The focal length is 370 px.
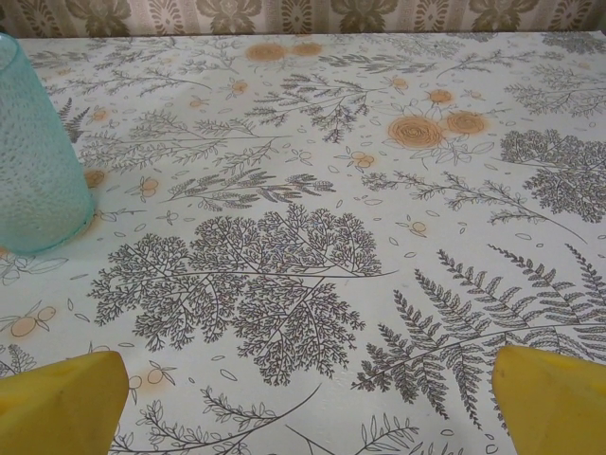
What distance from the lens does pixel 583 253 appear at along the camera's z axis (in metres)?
0.203

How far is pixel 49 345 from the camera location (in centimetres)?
17.6

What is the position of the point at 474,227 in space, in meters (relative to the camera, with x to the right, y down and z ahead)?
(0.099, 0.000, 0.217)

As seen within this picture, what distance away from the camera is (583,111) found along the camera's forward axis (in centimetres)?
29.0

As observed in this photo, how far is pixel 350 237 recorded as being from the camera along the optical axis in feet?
0.703

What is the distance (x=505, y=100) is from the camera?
0.988 feet

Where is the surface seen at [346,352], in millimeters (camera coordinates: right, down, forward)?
(19, 58, 171)

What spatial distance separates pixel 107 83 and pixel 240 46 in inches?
5.19

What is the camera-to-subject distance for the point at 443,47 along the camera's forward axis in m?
0.362

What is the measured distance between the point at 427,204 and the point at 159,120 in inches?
8.46

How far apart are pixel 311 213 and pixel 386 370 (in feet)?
0.330

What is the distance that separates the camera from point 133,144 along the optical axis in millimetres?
276

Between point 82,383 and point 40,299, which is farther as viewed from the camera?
point 40,299

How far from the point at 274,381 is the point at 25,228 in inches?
5.87

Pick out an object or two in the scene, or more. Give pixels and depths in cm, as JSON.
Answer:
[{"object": "teal cup", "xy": [33, 152], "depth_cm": 17.2}]

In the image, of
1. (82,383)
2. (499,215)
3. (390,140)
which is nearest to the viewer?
(82,383)

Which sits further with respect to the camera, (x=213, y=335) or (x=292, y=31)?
(x=292, y=31)

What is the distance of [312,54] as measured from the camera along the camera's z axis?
359 millimetres
